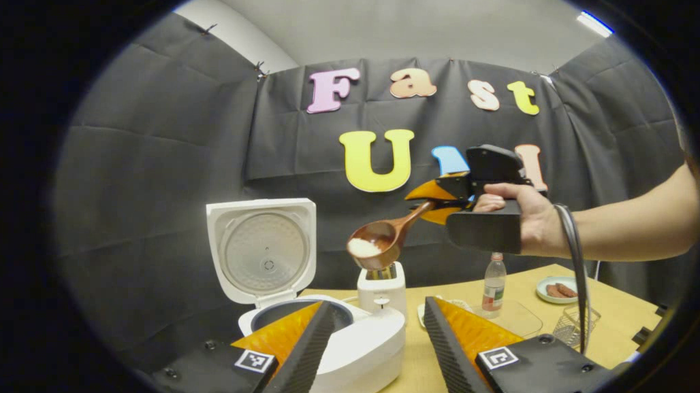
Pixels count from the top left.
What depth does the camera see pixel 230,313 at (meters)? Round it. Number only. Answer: 0.77
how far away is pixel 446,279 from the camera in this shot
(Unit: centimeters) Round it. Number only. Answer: 89
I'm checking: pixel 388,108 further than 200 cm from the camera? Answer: no
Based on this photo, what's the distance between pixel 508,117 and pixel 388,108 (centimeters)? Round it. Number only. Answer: 68
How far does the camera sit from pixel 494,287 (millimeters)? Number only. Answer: 452
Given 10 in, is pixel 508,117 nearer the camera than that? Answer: no
